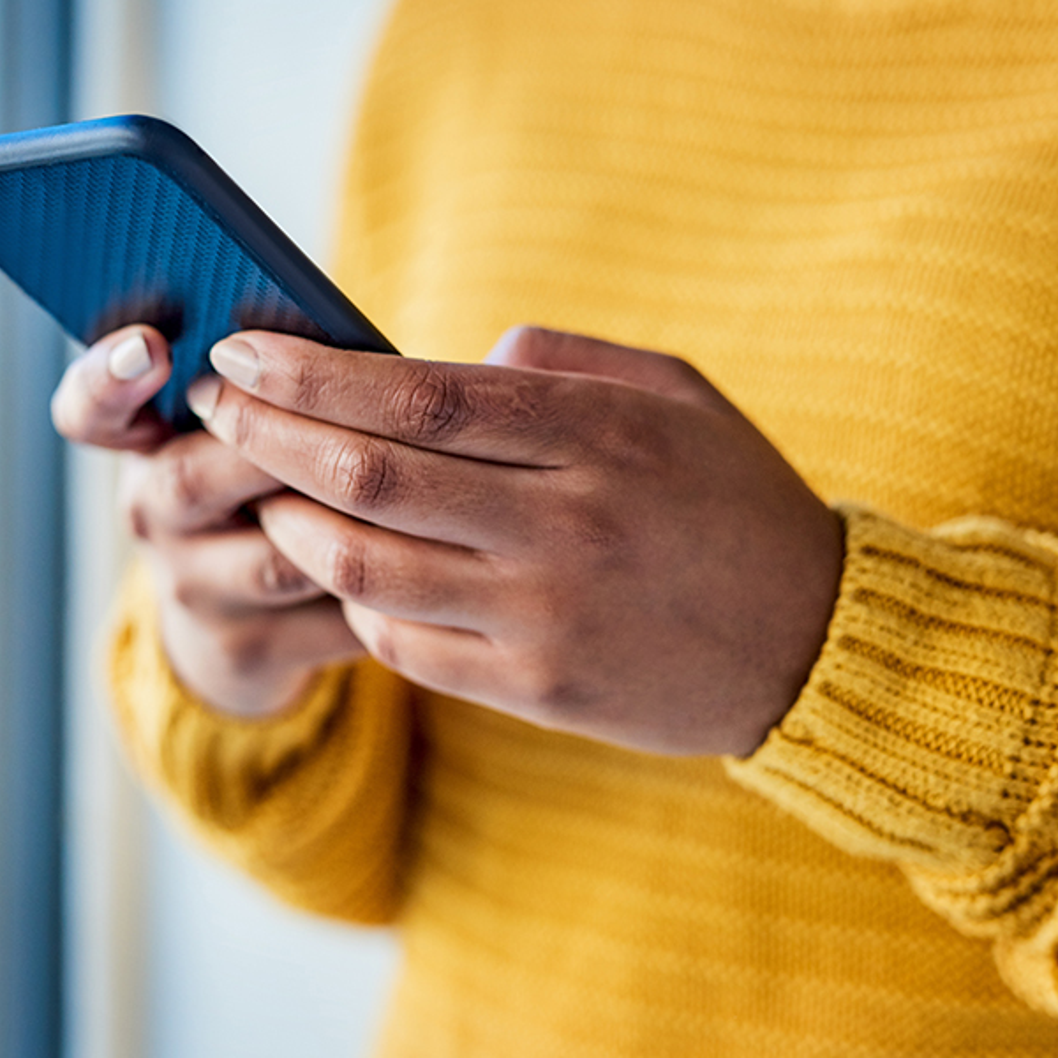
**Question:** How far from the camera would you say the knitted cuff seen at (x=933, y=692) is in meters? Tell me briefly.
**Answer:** The camera is separated from the knitted cuff seen at (x=933, y=692) by 0.333 metres.

